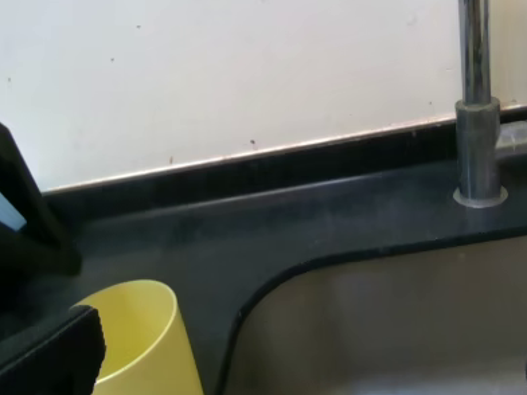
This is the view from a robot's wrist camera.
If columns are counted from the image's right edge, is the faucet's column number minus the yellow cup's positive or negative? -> Negative.
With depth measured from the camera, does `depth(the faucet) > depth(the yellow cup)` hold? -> Yes.
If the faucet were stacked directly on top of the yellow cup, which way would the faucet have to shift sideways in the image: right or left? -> Left.
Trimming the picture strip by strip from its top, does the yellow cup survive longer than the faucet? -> Yes.
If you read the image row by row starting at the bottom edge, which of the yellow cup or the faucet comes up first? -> The yellow cup.
